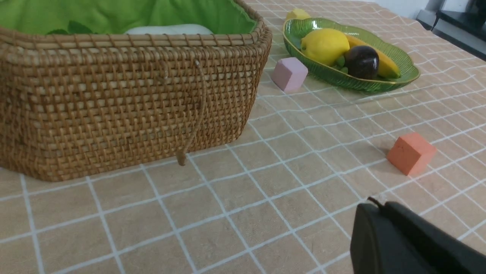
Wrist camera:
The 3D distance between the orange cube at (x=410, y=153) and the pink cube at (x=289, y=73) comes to 19.2 centimeters.
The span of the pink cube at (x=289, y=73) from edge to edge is 4.8 centimeters.
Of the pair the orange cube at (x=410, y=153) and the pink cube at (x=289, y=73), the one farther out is the pink cube.
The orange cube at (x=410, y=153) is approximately 4.7 centimeters in width.
